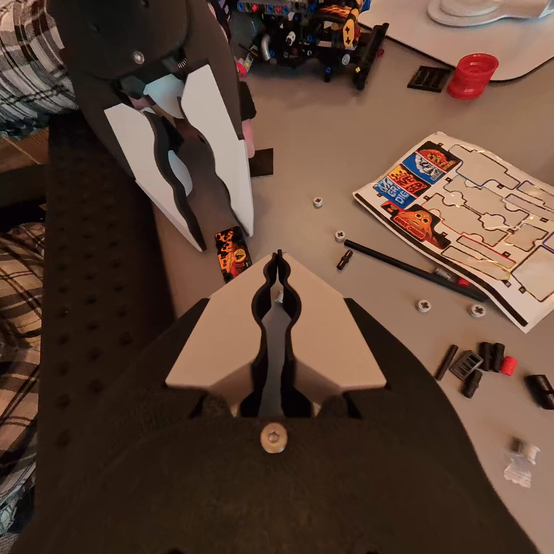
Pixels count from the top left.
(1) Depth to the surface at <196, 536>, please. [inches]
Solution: 1.5 inches
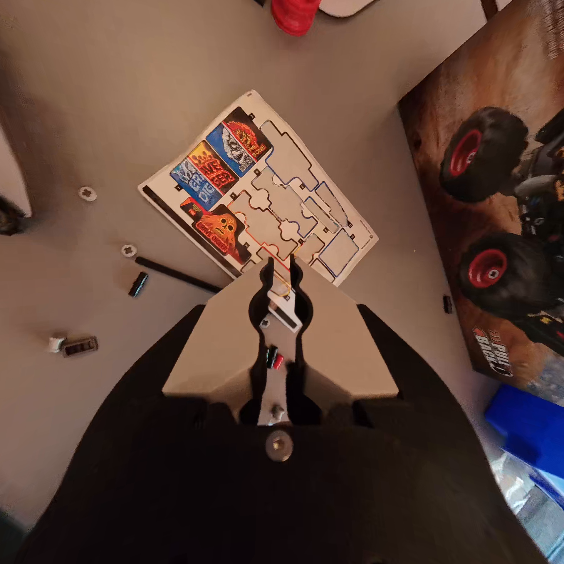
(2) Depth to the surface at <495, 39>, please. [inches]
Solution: 5.1 inches
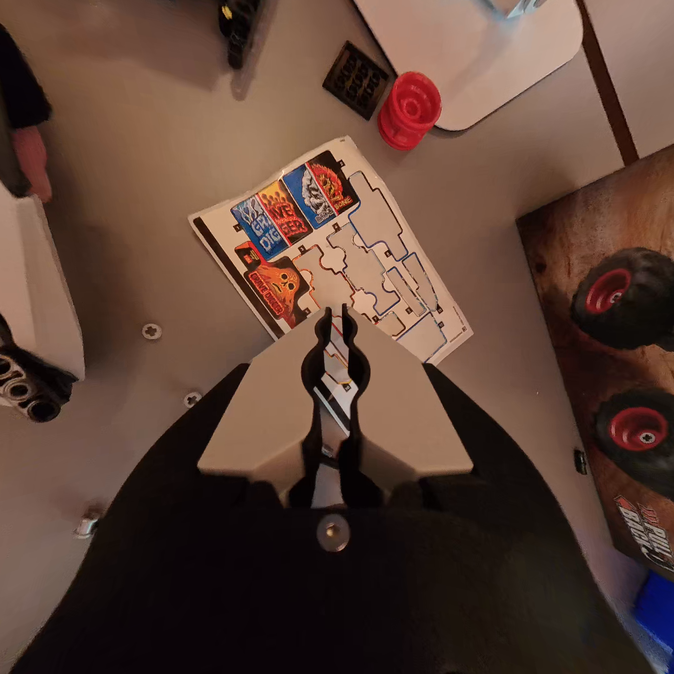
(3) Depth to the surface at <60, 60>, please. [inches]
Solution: 5.1 inches
